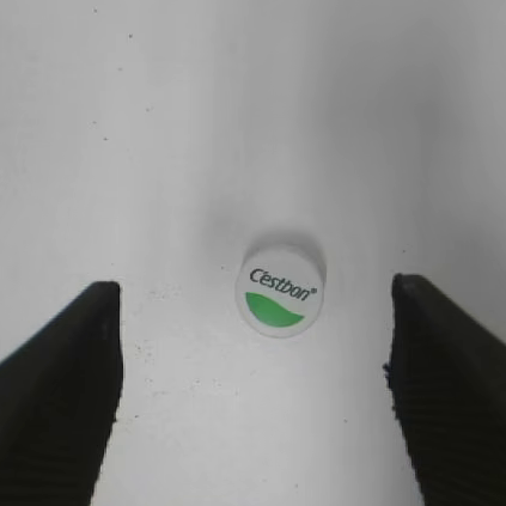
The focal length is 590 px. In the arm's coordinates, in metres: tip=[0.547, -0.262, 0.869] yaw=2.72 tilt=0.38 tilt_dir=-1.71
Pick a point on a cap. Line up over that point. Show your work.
Cap: at (282, 290)
Spot straight below the gripper: (277, 265)
Offset right in the picture ≈ 0.002 m
Offset up in the picture ≈ -0.009 m
Picture right, in the arm's axes = (cos(yaw), sin(yaw)) = (cos(2.72), sin(2.72)) = (-0.912, 0.409)
Picture up, in the arm's axes = (-sin(yaw), cos(yaw)) = (-0.409, -0.912)
Move = offset right × picture right + offset up × picture up = 0.002 × (-0.912, 0.409) + (-0.009) × (-0.409, -0.912) = (0.002, 0.009) m
New position = tip + move = (0.547, -0.262) + (0.002, 0.009) = (0.549, -0.253) m
Distance to move = √(0.002² + 0.009²) = 0.009 m
Already lined up (within 0.02 m)? 0.009 < 0.02, so yes
